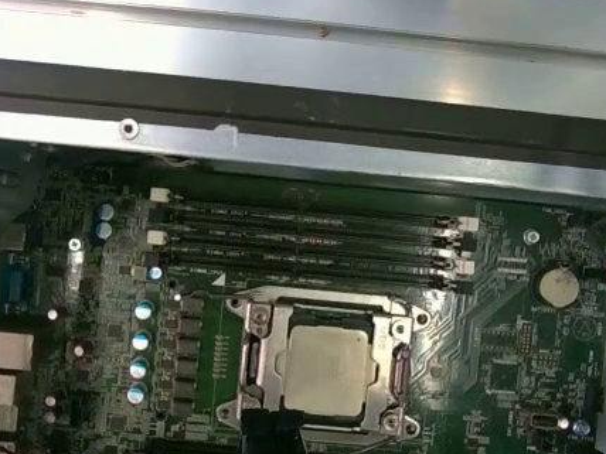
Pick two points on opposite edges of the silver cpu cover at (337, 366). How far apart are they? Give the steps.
Real size ≈ 8.3 cm
Opposite edges: (240, 358), (408, 373)
Size in the image = √((408 - 240)² + (373 - 358)²) = 169 px
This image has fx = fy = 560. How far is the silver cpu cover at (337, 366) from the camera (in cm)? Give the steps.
Distance = focal length × real size / size in the image = 560 × 8.3 / 169 = 27.5 cm
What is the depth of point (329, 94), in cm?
13.1
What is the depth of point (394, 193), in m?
0.28
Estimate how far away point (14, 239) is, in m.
0.26
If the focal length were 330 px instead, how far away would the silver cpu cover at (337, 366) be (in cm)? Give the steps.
Distance = focal length × real size / size in the image = 330 × 8.3 / 169 = 16.2 cm
